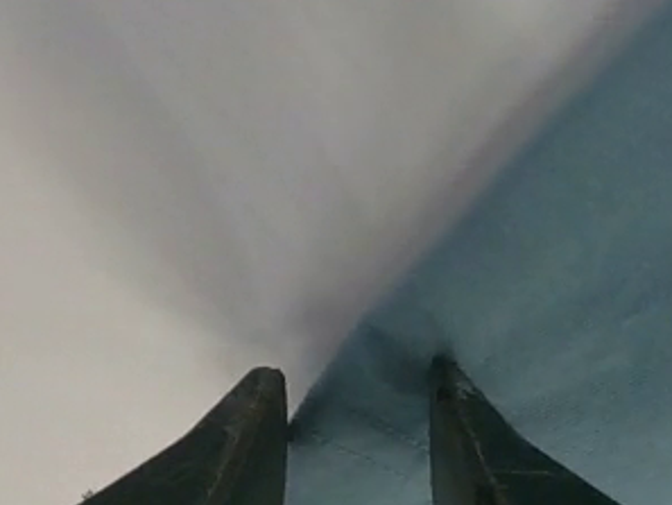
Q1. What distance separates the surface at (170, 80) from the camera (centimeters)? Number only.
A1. 12.7

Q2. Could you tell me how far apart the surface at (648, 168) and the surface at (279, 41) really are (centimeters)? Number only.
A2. 5.2

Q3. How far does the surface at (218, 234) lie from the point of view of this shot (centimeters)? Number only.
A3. 14.3

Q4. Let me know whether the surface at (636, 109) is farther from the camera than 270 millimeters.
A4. no

